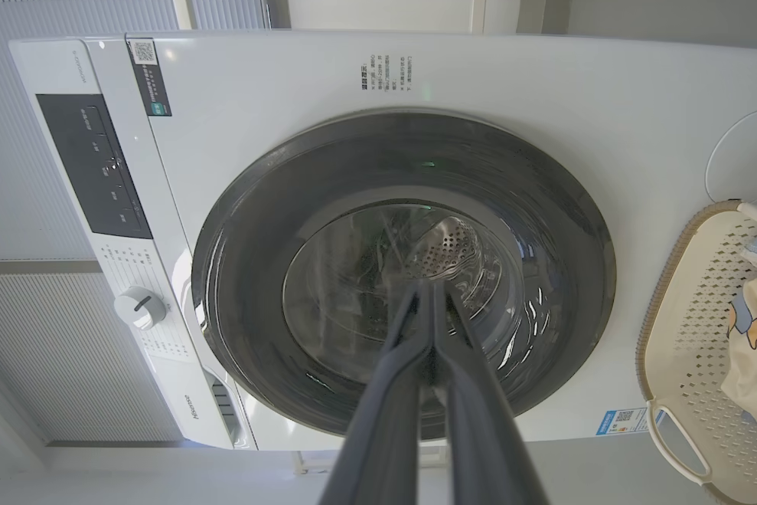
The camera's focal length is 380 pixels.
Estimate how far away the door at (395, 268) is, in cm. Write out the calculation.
Actual size ≈ 42.5 cm
Endpoints: (193, 293), (611, 243)
Size in the image = √((611 - 193)² + (293 - 243)²) = 421 px
Depth = focal length × actual size / size in the image = 380 × 42.5 / 421 = 38.4 cm
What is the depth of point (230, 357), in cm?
43.1
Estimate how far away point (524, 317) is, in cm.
45.5
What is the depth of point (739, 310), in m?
0.397
